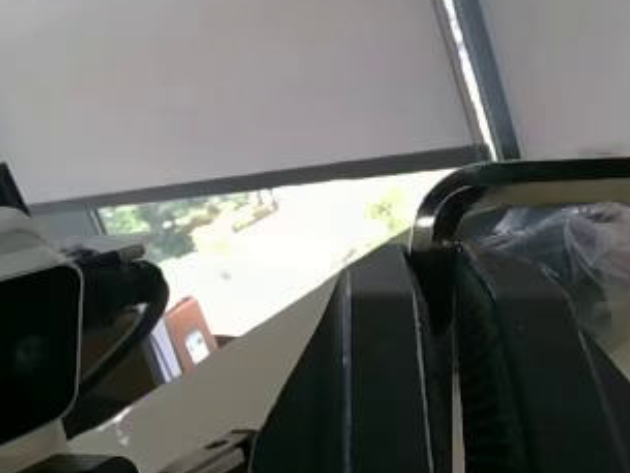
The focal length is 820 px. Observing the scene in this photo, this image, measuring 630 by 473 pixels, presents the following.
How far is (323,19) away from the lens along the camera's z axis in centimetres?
98.3

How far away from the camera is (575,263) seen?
546mm

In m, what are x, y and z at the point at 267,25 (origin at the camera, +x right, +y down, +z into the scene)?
(-0.059, -0.267, 1.036)

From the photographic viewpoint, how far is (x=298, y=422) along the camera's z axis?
69 mm

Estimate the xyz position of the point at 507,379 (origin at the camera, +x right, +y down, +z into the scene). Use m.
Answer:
(0.016, 0.012, 0.070)

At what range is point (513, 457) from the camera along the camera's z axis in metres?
0.07

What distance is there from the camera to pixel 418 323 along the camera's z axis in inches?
3.05

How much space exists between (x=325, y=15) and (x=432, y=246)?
0.92m

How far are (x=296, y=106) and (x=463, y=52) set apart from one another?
26.5 cm

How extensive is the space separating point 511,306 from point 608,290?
510 millimetres

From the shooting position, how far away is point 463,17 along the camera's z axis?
2.844 ft

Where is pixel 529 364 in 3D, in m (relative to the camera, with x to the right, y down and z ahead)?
(0.019, 0.011, 0.070)

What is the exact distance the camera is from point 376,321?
0.256 feet

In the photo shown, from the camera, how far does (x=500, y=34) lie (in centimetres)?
85.0

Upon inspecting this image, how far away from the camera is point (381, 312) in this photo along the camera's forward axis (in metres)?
0.08
